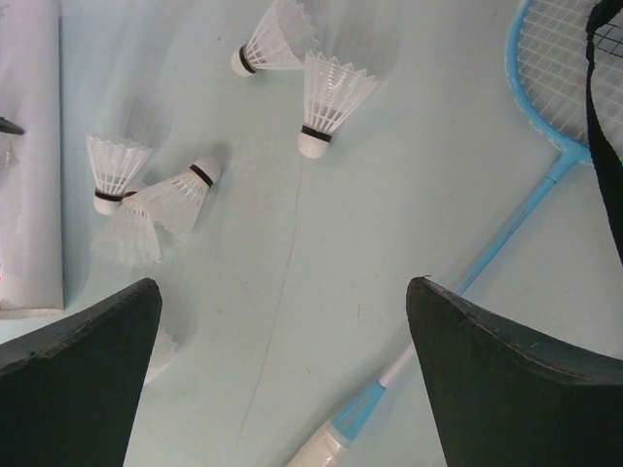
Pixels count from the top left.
* **depth reading for the racket heads located at (568,68) (centimeters):** 30.5
* **camera range to the spot at (102,262) (centimeters):** 42.3
* **the spot at (202,144) z-depth (centimeters):** 40.7
* **Euclidean the spot at (366,60)–the racket heads located at (568,68) (centimeters):** 15.0
* **the spot at (59,392)-the spot at (108,164) closer to camera:** spot at (59,392)
